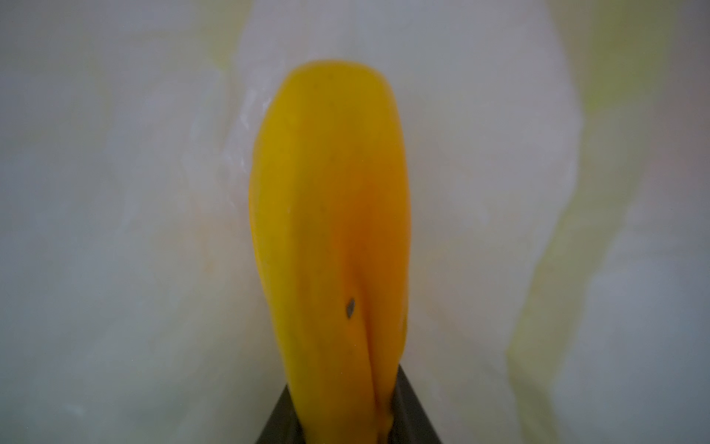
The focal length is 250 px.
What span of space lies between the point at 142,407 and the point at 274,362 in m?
0.045

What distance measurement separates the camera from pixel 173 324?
9.2 cm

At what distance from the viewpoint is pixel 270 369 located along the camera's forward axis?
104 mm

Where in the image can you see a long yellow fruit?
[326, 192]

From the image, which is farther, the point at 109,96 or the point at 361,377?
the point at 109,96

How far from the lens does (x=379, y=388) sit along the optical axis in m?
0.073

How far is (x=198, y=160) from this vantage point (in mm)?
102

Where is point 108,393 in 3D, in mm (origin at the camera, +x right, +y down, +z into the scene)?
(-79, 49, 82)

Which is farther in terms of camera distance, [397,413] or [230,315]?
[230,315]

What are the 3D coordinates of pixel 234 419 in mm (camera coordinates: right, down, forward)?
(-44, 67, 96)

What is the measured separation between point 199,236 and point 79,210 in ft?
0.120

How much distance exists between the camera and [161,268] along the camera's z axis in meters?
0.092

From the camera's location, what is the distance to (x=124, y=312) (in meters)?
0.086

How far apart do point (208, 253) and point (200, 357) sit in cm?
3.7

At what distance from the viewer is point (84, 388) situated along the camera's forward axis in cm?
8.0

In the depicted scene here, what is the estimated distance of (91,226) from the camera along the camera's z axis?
86mm

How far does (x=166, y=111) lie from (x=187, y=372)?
95 millimetres

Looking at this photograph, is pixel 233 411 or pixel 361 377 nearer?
pixel 361 377
